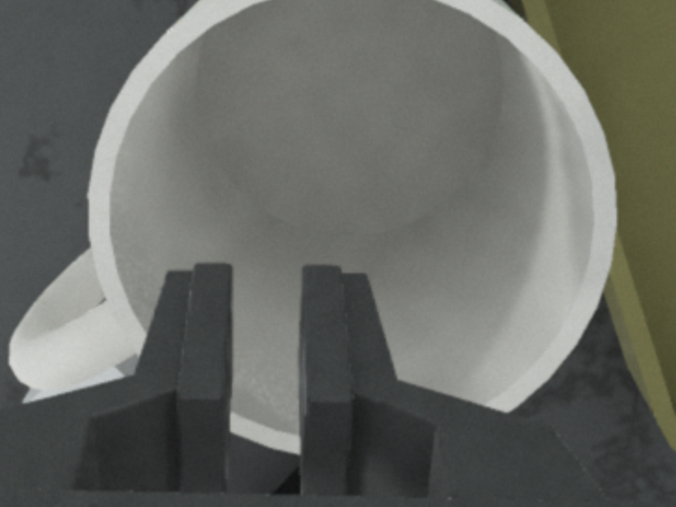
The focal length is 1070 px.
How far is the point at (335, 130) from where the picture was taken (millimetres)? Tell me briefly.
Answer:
Maybe 240 mm.
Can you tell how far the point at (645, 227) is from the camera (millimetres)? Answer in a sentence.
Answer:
The camera is 249 mm from the point at (645, 227).
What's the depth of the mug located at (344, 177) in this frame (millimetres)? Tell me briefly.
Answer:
244 mm.
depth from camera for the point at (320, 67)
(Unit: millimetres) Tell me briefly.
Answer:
235 mm, roughly.
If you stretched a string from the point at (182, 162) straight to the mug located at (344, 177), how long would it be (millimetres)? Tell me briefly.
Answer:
About 45 mm apart.
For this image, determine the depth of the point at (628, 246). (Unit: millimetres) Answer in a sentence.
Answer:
Its depth is about 251 mm.
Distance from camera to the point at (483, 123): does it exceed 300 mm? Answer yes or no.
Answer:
no
